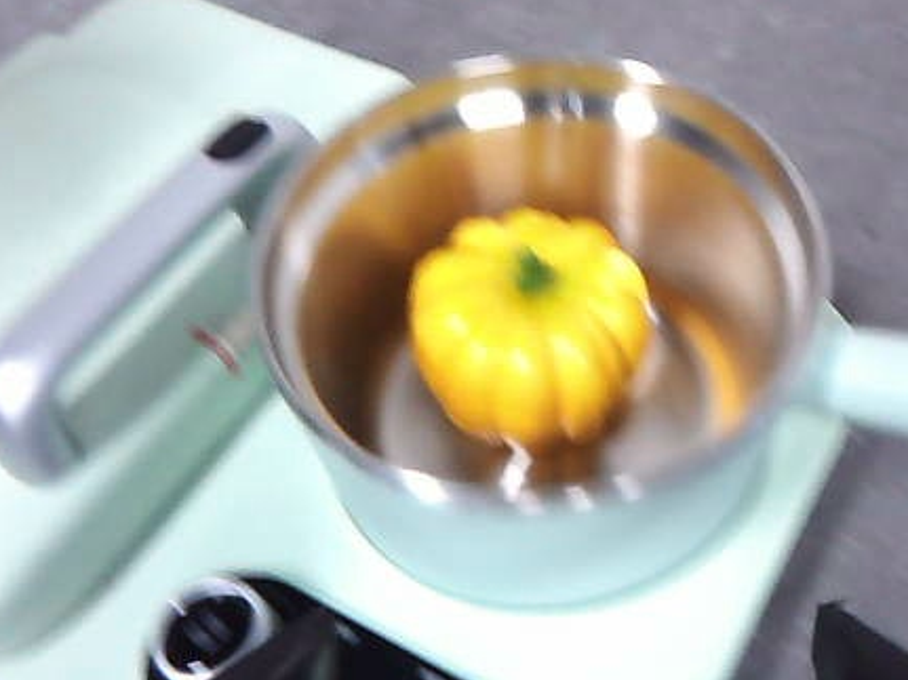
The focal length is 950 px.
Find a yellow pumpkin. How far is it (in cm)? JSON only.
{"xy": [527, 327], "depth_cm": 29.0}
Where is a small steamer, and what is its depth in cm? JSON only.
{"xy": [531, 518], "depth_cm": 23.0}
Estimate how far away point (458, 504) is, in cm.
22.6
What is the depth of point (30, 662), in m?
0.29
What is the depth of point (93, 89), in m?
0.37
